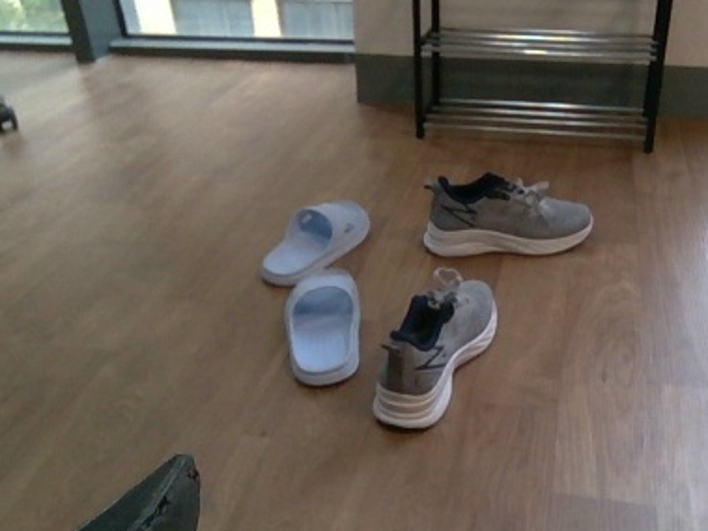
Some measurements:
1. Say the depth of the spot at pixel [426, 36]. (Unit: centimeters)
167.1 cm
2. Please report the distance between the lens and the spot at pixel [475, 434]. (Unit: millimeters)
815 mm
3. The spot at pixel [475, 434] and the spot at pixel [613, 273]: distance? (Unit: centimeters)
42.6 cm
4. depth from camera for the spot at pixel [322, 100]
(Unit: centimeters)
191.3 cm
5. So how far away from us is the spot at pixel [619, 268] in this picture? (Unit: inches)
44.0 in
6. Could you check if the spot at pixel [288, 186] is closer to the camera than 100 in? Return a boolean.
True
